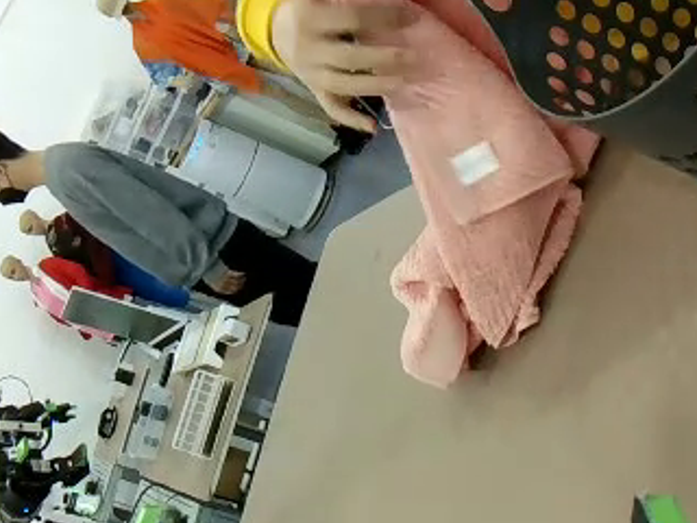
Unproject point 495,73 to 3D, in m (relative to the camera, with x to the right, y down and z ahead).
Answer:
(0.121, -0.158, 0.637)

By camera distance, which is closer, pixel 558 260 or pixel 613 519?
pixel 613 519

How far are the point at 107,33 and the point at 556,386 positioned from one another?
4253 millimetres

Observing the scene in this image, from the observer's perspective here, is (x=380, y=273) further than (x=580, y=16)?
Yes

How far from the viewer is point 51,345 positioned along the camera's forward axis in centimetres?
391.9

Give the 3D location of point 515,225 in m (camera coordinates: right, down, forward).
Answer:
(0.147, -0.033, 0.687)

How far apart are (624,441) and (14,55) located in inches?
168.23

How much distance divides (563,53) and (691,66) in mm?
179

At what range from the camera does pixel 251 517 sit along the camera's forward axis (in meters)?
1.188

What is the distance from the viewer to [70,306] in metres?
3.427

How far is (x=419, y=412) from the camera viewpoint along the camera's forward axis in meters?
0.840

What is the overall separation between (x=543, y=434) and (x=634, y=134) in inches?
12.80

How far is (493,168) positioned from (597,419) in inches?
8.94

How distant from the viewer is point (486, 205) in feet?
2.198

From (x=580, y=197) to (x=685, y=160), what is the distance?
31.3cm

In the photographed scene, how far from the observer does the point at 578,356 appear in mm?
630

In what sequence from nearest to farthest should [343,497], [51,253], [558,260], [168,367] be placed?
[558,260]
[343,497]
[168,367]
[51,253]

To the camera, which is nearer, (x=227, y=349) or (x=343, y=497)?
(x=343, y=497)

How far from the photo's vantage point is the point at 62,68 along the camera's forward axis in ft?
13.659

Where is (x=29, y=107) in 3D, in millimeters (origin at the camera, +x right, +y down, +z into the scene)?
(-1749, -855, 4045)

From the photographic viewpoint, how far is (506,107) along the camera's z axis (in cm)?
64.2

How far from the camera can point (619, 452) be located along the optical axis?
540 mm

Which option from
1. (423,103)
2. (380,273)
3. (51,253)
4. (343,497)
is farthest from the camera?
(51,253)
